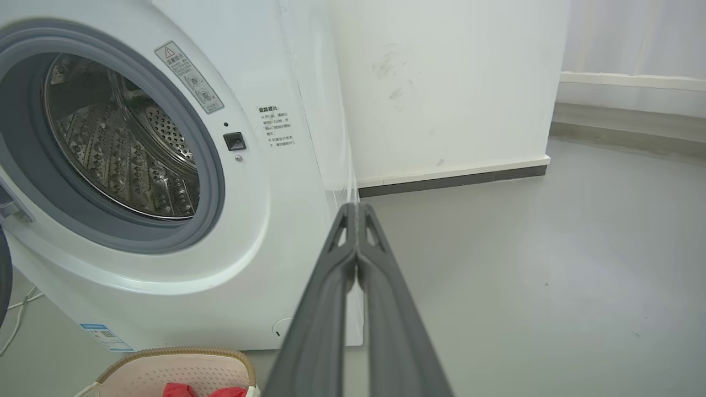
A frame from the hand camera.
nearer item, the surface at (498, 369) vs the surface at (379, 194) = surface at (498, 369)
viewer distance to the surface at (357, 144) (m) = 0.981
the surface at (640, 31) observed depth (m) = 1.037
